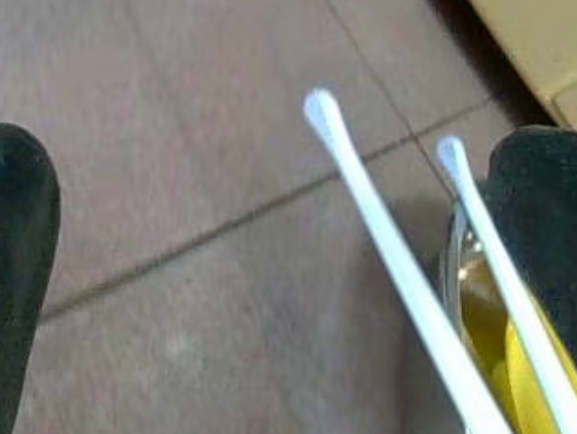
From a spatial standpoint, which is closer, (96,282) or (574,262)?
(574,262)

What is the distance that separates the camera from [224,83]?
0.617ft

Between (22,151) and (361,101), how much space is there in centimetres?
16.4

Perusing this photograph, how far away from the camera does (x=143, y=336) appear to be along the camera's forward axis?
0.441 feet

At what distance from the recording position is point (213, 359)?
5.68 inches

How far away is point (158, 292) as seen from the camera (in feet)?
0.464

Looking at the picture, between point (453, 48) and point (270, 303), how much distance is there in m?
0.205

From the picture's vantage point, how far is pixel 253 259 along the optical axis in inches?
6.54

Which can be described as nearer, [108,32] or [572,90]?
[108,32]

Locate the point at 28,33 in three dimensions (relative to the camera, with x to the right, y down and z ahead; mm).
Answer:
(-53, -37, 144)

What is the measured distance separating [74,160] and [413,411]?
0.293 ft

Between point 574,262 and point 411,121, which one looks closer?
point 574,262

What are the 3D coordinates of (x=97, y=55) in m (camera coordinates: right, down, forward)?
(-0.041, -0.035, 0.157)

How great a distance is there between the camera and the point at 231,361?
147 mm

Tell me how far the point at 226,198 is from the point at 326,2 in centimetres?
11.7

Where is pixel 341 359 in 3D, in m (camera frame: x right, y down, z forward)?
(0.012, 0.032, 0.172)

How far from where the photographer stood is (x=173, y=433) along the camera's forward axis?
130mm

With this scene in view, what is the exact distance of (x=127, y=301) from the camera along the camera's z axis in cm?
13.5

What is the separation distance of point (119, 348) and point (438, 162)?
0.163m

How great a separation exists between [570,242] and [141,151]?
0.092 metres

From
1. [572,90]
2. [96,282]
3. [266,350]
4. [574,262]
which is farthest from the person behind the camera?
[572,90]

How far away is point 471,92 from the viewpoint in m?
0.321

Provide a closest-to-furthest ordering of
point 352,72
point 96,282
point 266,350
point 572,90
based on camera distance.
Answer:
point 96,282, point 266,350, point 352,72, point 572,90
